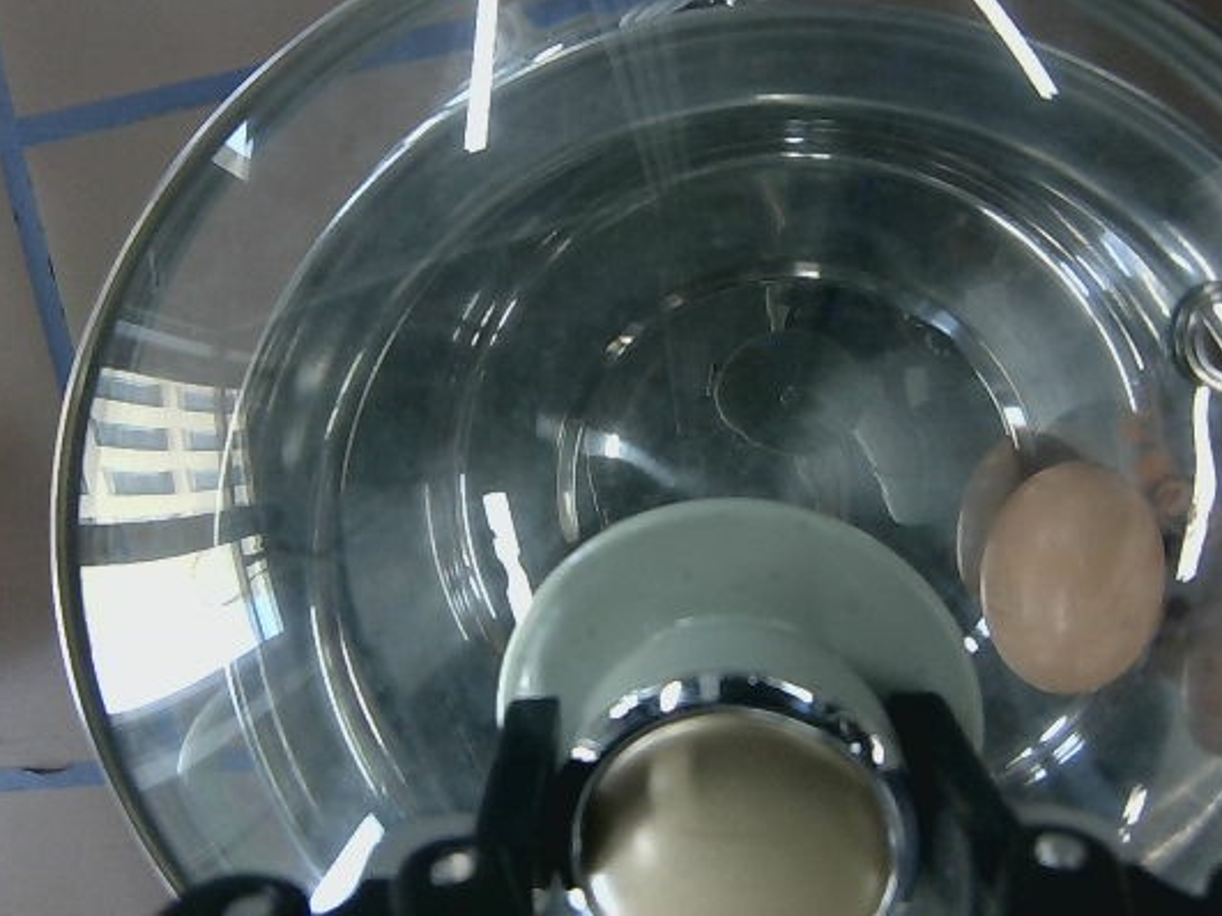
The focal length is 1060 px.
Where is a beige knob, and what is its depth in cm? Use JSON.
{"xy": [737, 813], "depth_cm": 13.4}
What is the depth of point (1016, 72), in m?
0.205
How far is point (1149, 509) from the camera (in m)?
0.250
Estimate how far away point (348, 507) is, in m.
0.248
